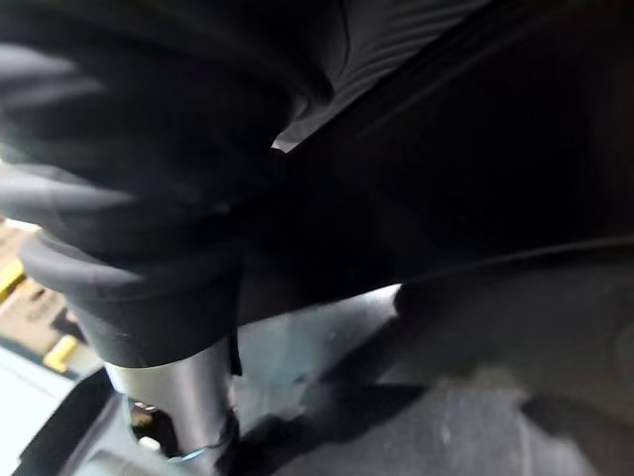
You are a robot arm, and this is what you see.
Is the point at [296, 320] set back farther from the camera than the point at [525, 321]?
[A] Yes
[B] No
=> A
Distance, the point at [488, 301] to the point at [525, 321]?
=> 0.9 centimetres
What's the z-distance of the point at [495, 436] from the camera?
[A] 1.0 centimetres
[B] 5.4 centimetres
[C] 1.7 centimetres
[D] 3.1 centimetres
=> B
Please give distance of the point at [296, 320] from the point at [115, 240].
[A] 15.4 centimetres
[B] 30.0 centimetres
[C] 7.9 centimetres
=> C
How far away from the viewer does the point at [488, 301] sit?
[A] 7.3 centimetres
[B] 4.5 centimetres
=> A
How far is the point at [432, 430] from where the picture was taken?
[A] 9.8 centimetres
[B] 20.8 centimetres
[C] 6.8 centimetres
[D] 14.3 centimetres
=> C
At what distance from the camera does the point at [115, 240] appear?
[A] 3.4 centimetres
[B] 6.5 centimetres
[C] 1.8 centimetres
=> B
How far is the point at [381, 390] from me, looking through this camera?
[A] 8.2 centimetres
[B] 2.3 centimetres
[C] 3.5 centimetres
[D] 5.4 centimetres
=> A
